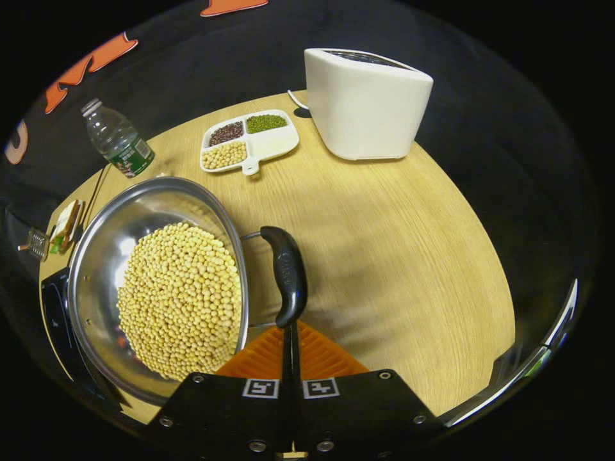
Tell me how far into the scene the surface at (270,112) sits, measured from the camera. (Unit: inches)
12
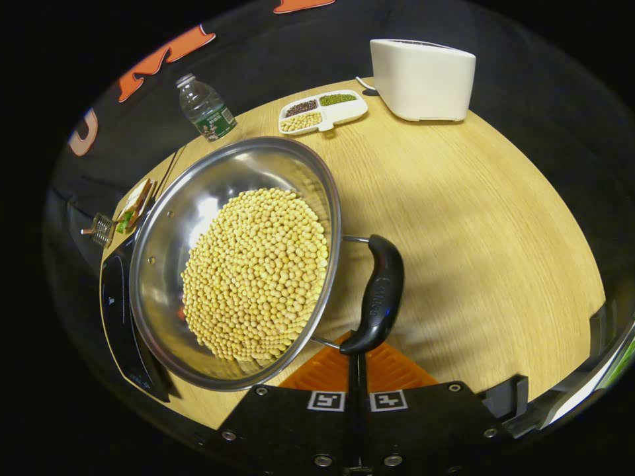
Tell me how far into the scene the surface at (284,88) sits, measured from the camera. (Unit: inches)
17
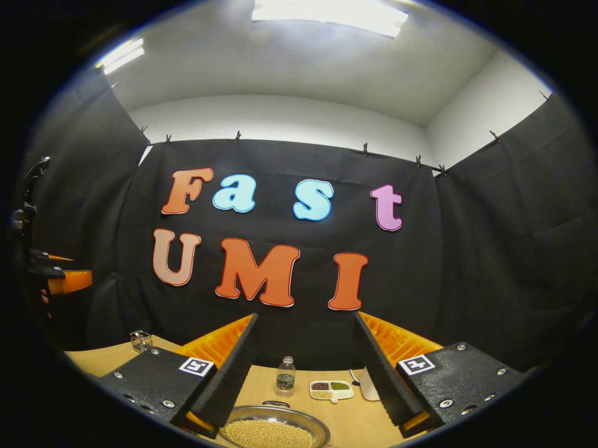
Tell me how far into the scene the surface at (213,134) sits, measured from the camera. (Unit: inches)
72
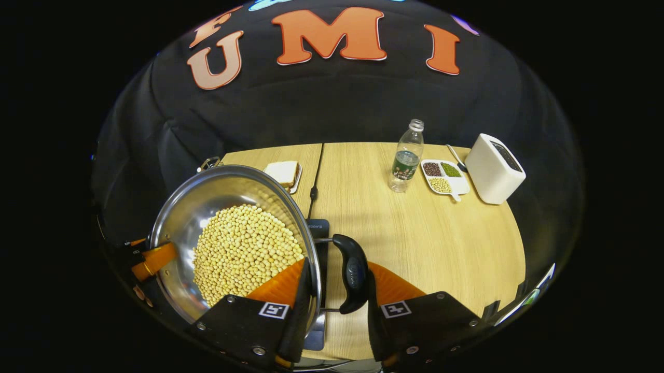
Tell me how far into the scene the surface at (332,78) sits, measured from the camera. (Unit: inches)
16
